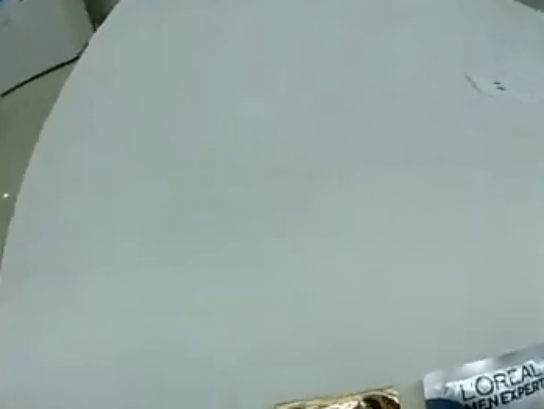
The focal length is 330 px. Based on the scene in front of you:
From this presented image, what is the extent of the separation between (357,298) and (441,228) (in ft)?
0.252

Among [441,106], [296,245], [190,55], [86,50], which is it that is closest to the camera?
[296,245]

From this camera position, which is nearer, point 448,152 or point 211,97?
point 448,152

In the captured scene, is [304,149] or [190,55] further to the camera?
[190,55]

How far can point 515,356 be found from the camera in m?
0.140

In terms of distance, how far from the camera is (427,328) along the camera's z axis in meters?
0.156

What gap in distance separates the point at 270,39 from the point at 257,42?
0.014m

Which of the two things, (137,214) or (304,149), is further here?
(304,149)

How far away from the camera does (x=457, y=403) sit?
0.127 meters

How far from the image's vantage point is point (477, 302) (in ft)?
0.534

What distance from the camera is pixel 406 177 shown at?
0.702 ft

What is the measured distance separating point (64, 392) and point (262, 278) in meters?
0.139

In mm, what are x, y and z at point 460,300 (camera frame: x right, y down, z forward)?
(111, 51, 164)

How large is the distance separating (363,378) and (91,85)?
36.8cm

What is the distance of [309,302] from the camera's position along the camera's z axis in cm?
16.8

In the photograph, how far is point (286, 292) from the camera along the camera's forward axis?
17.1cm

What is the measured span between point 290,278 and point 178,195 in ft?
0.302

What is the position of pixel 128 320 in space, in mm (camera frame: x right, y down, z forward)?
(-83, 61, 165)

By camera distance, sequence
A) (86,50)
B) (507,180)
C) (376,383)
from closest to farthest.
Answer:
(376,383)
(507,180)
(86,50)

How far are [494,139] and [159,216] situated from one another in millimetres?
278

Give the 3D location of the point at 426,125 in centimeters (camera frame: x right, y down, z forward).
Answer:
(12.3, -7.1, 24.6)

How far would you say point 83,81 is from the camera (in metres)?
0.312

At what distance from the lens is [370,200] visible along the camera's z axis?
20.3 cm
